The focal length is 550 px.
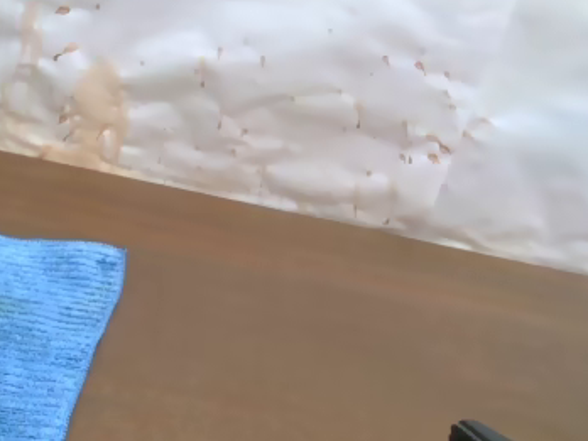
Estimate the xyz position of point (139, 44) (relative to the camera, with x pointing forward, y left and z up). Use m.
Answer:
(0.550, 0.158, 0.179)

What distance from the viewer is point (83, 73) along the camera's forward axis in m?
0.552

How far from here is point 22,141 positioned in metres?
0.569

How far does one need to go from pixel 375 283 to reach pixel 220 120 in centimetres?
23.4

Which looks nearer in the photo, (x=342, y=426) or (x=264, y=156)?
(x=342, y=426)

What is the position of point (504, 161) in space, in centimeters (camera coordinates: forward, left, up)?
(65.4, -22.5, 6.3)

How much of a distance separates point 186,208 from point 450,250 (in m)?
0.308

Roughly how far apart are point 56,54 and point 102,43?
5.0 centimetres

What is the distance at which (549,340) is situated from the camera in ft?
1.781

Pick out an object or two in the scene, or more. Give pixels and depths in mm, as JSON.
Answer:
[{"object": "white papered wall", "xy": [342, 85], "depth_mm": 596}]

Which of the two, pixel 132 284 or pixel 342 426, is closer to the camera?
pixel 342 426

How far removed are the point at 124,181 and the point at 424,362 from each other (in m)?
0.352

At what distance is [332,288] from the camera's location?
510mm

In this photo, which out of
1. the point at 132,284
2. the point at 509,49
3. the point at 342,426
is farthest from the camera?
the point at 509,49

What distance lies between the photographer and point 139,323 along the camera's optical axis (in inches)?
14.93

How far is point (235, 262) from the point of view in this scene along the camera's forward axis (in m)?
0.498

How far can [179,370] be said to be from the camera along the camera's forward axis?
0.351 m

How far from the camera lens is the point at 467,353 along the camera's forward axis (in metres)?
0.481
